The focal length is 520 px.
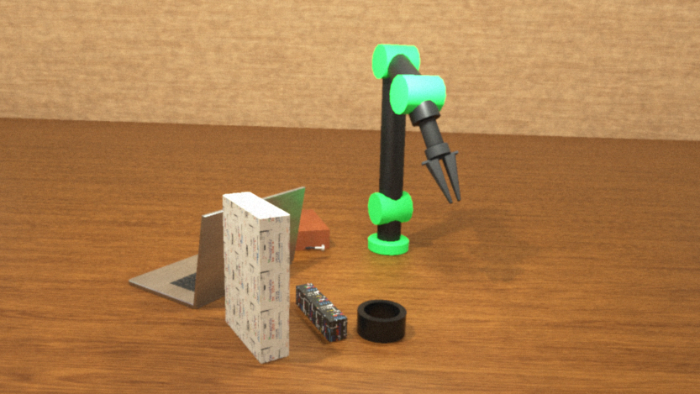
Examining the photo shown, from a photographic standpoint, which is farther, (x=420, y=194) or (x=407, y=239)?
(x=420, y=194)

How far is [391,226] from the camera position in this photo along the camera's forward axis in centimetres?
154.7

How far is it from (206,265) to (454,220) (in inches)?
41.84

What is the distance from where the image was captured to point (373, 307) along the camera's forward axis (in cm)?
112.3

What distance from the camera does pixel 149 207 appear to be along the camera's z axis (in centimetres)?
196.1

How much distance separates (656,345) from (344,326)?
2.128 ft

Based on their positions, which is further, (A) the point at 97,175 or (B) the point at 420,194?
(A) the point at 97,175

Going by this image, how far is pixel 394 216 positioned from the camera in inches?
60.29

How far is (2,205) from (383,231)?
1.451 meters

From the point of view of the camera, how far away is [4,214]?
1814mm

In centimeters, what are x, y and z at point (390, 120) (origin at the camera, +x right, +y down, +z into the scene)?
(11.5, -21.8, 148.2)

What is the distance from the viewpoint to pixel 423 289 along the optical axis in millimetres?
1315

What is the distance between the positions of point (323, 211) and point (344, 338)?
97.2 centimetres

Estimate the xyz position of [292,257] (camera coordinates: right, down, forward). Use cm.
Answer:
(-15.9, 16.9, 144.6)

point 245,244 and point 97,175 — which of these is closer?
point 245,244

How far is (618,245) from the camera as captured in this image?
171.0cm

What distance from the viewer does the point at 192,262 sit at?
1405mm
